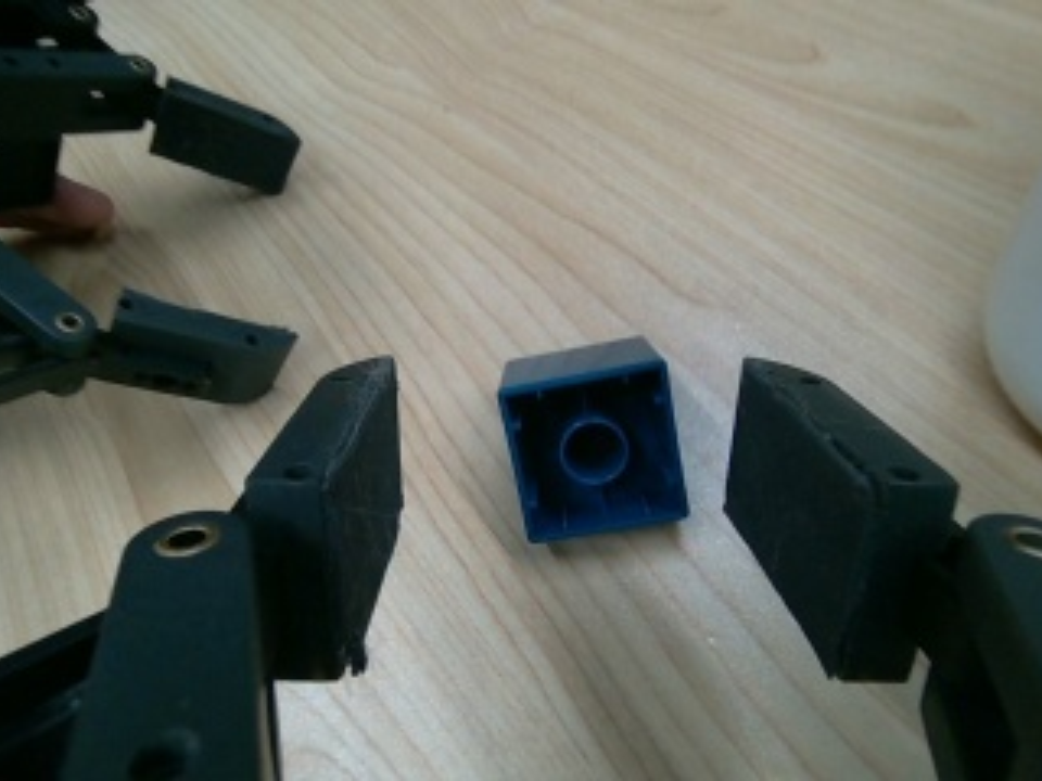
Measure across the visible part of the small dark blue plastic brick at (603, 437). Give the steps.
Physical size ≈ 3.1 cm
Opposite edges: (511, 453), (672, 426)
Size in the image = √((672 − 511)² + (453 − 426)²) = 163 px
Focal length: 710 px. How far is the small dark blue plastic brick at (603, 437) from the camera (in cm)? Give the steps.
Distance from the camera = focal length × physical size ÷ size in the image = 710 × 3.1 ÷ 163 = 13.5 cm
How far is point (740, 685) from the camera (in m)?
0.125
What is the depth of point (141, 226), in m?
0.233
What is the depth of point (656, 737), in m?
0.123
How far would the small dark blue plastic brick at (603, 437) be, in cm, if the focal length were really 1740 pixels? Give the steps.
Distance from the camera = focal length × physical size ÷ size in the image = 1740 × 3.1 ÷ 163 = 33.1 cm
